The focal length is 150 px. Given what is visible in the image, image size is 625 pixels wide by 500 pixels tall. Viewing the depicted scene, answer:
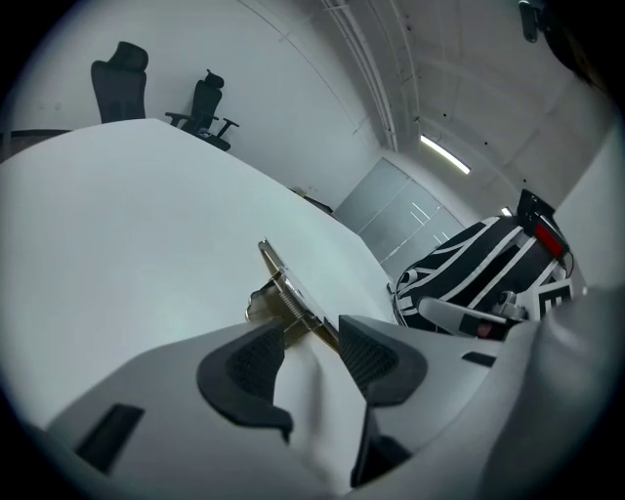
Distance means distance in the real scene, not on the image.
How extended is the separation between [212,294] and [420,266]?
0.428 metres

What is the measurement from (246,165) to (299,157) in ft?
9.232

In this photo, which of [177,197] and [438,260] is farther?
[438,260]

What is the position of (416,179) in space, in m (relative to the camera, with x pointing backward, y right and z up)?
(-3.350, 2.940, 1.871)

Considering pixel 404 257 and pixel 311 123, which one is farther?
pixel 404 257

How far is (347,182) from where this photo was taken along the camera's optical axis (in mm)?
4251

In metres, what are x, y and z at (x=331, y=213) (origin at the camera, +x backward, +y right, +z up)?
(-4.846, 0.713, 1.121)

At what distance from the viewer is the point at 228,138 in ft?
5.598

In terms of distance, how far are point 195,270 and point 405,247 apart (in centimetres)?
436.2

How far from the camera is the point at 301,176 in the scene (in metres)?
3.161

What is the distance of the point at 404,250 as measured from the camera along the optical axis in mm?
3574

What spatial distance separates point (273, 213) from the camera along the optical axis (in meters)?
0.293

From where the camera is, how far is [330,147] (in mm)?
2923

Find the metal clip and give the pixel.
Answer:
(283, 294)

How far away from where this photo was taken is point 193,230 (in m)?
0.139

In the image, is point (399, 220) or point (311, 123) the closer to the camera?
point (311, 123)

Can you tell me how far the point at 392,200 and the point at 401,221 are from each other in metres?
0.650

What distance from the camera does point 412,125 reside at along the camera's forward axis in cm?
268.5
